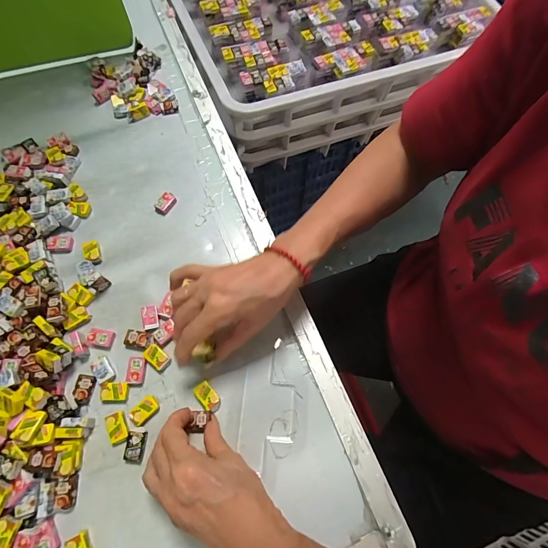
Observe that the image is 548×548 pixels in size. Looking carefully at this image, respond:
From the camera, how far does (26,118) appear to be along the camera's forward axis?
485 millimetres

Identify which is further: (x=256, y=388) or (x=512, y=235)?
(x=256, y=388)

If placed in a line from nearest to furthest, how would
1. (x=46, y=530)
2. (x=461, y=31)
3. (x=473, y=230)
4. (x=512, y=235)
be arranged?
(x=512, y=235) < (x=473, y=230) < (x=46, y=530) < (x=461, y=31)

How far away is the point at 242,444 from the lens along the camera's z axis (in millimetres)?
319

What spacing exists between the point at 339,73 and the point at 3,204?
577 millimetres

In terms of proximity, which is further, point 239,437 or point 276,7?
point 276,7

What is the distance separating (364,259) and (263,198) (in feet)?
1.436

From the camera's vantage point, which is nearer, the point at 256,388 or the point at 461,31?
the point at 256,388

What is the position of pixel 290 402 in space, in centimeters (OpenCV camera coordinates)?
(1.7, 13.0, 33.8)

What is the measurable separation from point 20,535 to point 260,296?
0.938 feet

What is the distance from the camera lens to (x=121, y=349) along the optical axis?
35.5 cm

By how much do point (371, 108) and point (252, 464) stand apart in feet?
2.208

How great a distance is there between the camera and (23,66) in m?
0.525

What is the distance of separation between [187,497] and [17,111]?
0.567m

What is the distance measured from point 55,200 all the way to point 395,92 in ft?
2.127

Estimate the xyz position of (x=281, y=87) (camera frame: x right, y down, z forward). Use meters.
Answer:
(0.013, -0.328, 0.587)

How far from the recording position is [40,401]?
0.308 metres

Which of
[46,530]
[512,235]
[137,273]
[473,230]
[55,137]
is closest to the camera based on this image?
[512,235]

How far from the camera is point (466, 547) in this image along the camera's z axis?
0.401 meters

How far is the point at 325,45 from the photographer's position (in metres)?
0.647

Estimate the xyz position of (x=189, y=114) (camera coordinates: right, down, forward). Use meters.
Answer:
(-0.125, -0.234, 0.490)

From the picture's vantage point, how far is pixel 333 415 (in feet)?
1.094

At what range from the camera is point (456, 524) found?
405mm
